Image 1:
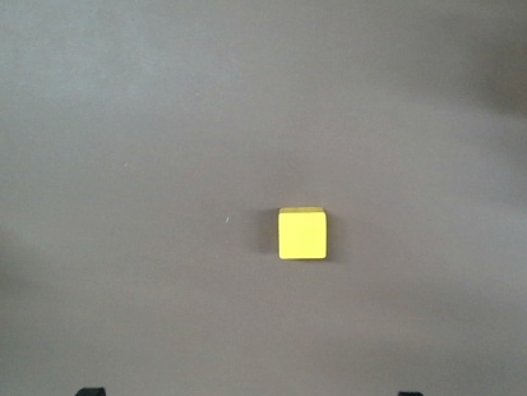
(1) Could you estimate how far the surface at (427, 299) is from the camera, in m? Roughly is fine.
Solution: 0.56 m
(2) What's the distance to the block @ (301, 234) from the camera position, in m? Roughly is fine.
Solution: 0.52 m
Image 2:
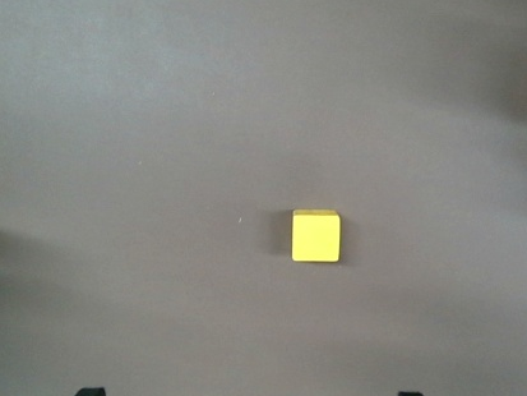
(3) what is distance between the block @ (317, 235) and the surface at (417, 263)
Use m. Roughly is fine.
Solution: 0.13 m
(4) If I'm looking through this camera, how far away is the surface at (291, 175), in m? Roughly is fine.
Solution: 0.56 m
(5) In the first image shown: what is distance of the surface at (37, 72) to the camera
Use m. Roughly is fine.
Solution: 0.57 m
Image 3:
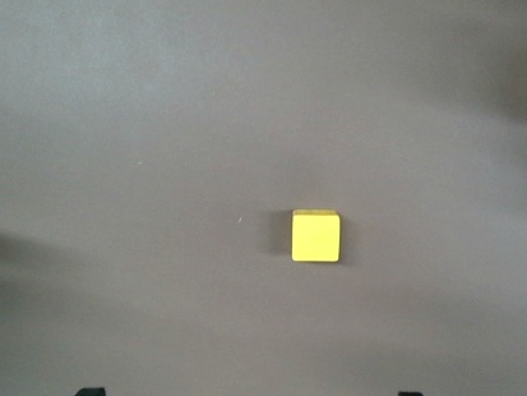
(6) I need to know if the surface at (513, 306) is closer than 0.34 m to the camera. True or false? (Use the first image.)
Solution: false
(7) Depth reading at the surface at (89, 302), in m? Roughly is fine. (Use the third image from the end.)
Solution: 0.59 m
